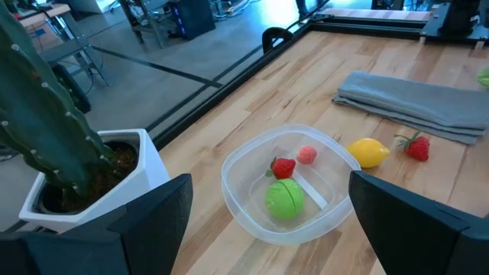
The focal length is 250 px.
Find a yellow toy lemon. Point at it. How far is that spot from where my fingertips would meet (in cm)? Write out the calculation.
Where the fingertips would meet: pixel (269, 183), depth ≈ 11.0 cm
Yellow toy lemon: pixel (367, 150), depth ≈ 35.2 cm
Ahead = object depth - fingertip depth = 35.2 - 11.0 = 24.2 cm
Right of the fingertips ≈ 16.3 cm
Down from the fingertips ≈ -0.5 cm
Straight-line distance = √(ahead² + right² + down²) = √(24.2² + 16.3² + (-0.5)²) = 29.2 cm
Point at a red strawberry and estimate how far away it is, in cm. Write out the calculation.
Position in the image: (416, 144)
Edges: (406, 152), (422, 136)
Span in pixels = √((422 - 406)² + (152 - 136)²) = 23 px
Actual span ≈ 3.2 cm
Depth = focal length × actual span / span in pixels = 250 × 3.2 / 23 = 34.8 cm
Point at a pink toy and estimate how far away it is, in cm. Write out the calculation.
Position in the image: (308, 153)
Edges: (302, 163), (311, 146)
Span in pixels = √((311 - 302)² + (163 - 146)²) = 19 px
Actual span ≈ 3.0 cm
Depth = focal length × actual span / span in pixels = 250 × 3.0 / 19 = 39.5 cm
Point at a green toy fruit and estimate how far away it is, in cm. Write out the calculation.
Position in the image: (284, 197)
Edges: (284, 179), (284, 218)
Span in pixels = 218 - 179 = 39 px
Actual span ≈ 5.0 cm
Depth = focal length × actual span / span in pixels = 250 × 5.0 / 39 = 32.1 cm
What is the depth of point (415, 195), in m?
0.079
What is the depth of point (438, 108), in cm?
41.5
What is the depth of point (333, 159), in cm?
36.4
